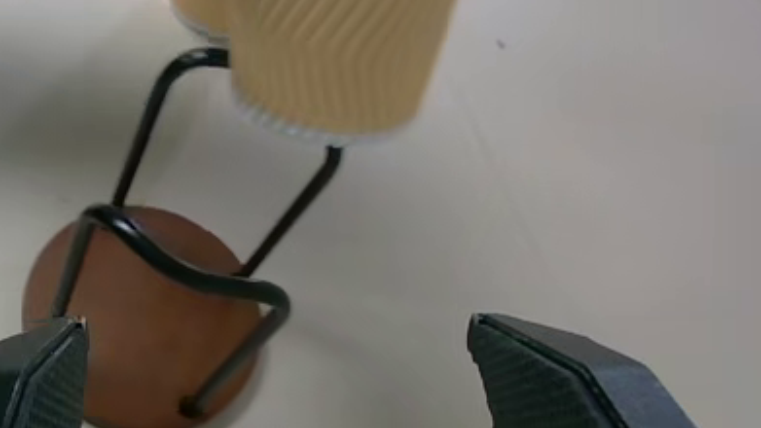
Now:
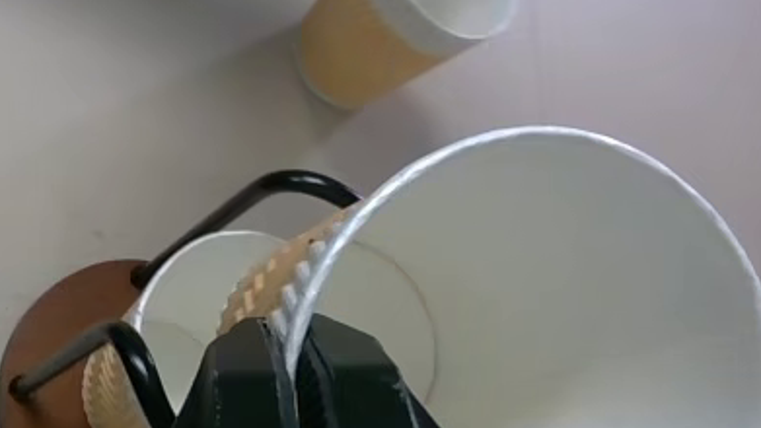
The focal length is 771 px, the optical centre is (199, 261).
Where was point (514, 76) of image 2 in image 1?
out of view
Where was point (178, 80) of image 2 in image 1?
[82, 57]
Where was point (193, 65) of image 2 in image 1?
[90, 41]
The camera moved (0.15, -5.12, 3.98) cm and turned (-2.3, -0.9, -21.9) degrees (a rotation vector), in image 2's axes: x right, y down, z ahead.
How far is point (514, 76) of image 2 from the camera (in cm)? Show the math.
In image 1: out of view, so can't triangulate
Estimated depth ≈ 44.9 cm
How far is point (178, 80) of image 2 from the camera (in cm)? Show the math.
In image 1: (82, 57)
Lens distortion: small
With the camera's turn undone = (82, 57) rotated by (2.3, 0.9, 21.9) degrees = (184, -3)
Parallax in y = -3 - 80 = -83 px
Pixels from centre = -3 - 261 = -264 px
Depth = (focal length * move down - pixels from centre * move ahead) / parallax = (771 * (-5.12) - (-264) * 3.98) / (-83) = (-3947.52 - (-1050.72)) / (-83) = -2896.8 / (-83) = 34.9 cm
